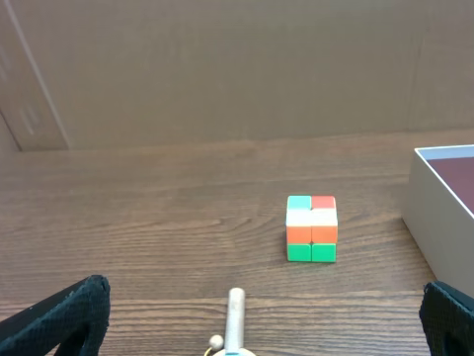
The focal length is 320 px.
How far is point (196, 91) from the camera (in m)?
0.564
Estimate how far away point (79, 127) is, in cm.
60.3
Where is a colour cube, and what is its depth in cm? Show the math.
Location: (311, 211)
Opposite edges: (312, 196), (312, 261)
Size in pixels = 261 - 196 = 65 px
True size ≈ 6.7 cm
Depth = focal length · true size / size in pixels = 320 · 6.7 / 65 = 33.0 cm
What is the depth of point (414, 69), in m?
0.540
